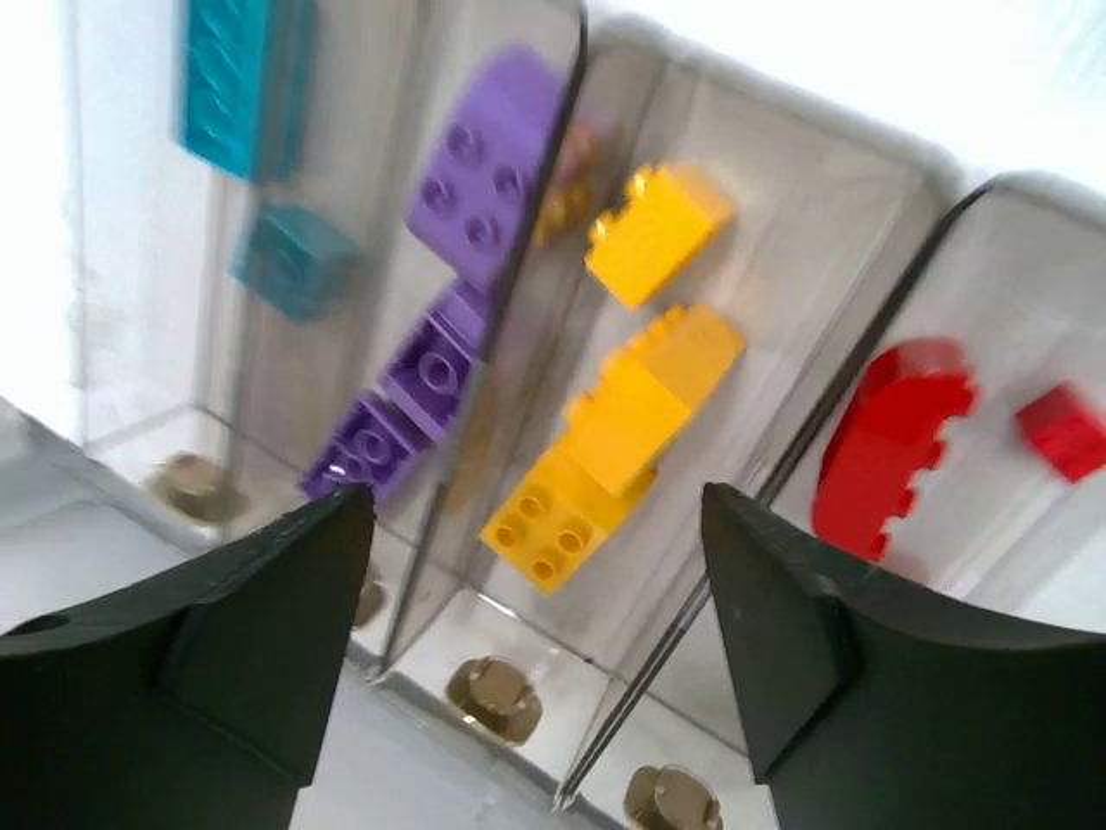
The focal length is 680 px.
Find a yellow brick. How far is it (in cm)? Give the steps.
Pixel: (674, 215)
Opposite edges: (627, 202), (687, 262)
Span in pixels = sqrt((687 - 627)^2 + (262 - 202)^2) = 85 px
Actual span ≈ 2.1 cm
Distance from the camera = focal length * actual span / span in pixels = 680 * 2.1 / 85 = 16.8 cm
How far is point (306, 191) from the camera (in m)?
0.253
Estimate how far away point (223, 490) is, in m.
0.296
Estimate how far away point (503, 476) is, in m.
0.264
